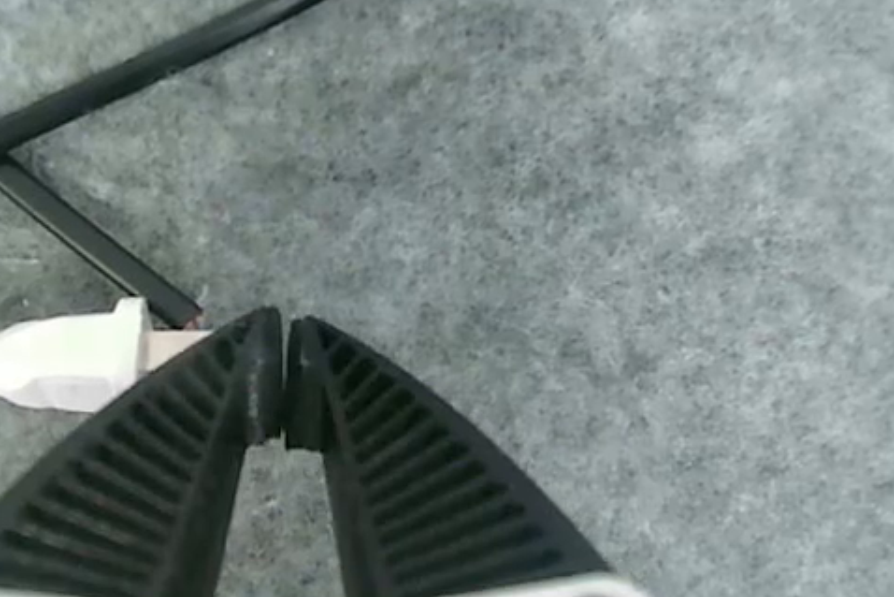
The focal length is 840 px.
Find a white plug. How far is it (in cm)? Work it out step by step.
Pixel: (15, 362)
Edge pixels: (34, 320), (51, 409)
Apparent size = √((51 − 34)² + (409 − 320)²) = 91 px
True size ≈ 1.3 cm
Distance from the camera = focal length × true size / apparent size = 840 × 1.3 / 91 = 12.0 cm
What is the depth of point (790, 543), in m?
0.149
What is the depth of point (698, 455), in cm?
14.8
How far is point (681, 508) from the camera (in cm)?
14.8
